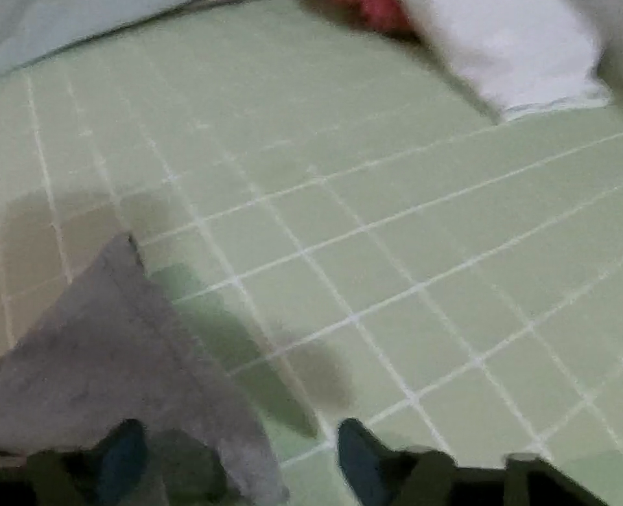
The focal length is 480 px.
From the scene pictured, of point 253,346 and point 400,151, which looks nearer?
point 253,346

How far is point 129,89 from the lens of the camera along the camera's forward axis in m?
0.364

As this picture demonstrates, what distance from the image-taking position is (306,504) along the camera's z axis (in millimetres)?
147

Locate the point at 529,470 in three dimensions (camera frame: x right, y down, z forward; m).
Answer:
(0.043, 0.040, 0.080)

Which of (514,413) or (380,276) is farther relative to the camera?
(380,276)

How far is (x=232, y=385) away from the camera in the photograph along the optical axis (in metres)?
0.175

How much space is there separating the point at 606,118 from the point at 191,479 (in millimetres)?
441

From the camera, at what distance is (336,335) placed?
0.198 metres

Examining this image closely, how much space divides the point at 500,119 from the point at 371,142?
0.122 meters

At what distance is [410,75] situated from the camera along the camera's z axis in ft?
1.276

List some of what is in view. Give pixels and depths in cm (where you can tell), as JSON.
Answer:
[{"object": "garment", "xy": [137, 365]}, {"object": "sheet", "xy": [429, 248], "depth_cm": 24.1}]

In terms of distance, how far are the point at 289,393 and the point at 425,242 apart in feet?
0.360

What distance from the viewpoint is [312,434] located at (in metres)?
0.165

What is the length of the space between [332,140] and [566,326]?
179 millimetres

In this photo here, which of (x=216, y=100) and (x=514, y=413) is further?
(x=216, y=100)

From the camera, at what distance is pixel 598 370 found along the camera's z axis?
0.643ft

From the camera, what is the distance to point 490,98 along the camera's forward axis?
358 millimetres

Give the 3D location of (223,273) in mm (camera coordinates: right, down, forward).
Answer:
(-40, 9, 220)
